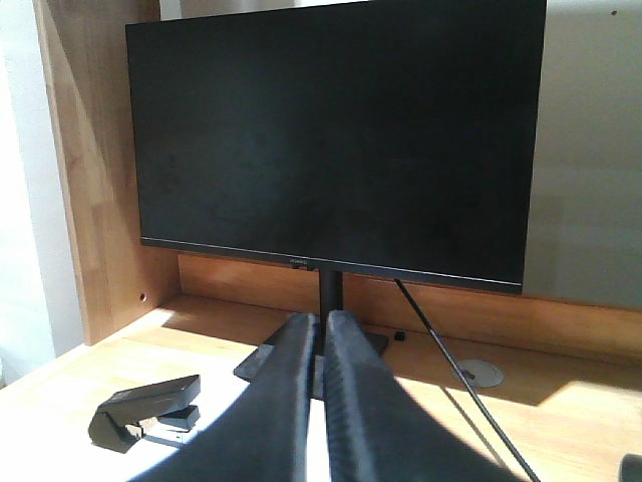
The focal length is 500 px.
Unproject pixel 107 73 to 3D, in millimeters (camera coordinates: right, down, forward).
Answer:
(-312, -227, 740)

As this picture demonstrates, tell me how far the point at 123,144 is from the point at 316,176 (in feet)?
1.160

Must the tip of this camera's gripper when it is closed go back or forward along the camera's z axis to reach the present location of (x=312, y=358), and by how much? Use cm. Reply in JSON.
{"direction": "back", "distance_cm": 2.5}

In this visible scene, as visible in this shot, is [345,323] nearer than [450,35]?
Yes

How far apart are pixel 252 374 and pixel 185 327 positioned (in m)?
0.209

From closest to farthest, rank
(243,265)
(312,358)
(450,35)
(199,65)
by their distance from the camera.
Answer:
1. (312,358)
2. (450,35)
3. (199,65)
4. (243,265)

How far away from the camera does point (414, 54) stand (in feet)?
1.778

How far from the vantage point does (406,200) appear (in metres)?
0.581

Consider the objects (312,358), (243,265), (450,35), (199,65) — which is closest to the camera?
(312,358)

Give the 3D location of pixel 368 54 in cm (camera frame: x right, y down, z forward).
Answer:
(5.5, -19.4, 56.2)

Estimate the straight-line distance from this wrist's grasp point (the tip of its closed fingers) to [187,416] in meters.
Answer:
0.456

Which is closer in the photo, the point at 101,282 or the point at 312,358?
the point at 312,358

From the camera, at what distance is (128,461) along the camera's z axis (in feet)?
1.729

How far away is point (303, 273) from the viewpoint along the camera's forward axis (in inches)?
33.56

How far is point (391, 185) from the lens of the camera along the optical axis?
58.4 centimetres

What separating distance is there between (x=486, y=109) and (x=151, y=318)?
65.3cm

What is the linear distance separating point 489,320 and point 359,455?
0.735m

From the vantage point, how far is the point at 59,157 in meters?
0.699

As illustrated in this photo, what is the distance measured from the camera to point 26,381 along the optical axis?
693 mm

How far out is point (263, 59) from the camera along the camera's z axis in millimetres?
617

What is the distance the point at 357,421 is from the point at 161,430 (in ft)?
1.771

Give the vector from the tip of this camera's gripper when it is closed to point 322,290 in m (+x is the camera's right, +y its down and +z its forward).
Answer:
(0.005, 0.067, 0.635)

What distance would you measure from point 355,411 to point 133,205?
81.5cm

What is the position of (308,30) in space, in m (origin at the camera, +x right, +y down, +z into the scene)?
(-0.013, -0.230, 0.585)

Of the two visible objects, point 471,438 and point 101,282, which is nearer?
point 471,438

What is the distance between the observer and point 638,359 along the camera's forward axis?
676mm

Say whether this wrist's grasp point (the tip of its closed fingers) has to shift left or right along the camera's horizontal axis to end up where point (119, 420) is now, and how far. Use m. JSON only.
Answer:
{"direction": "left", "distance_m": 0.217}
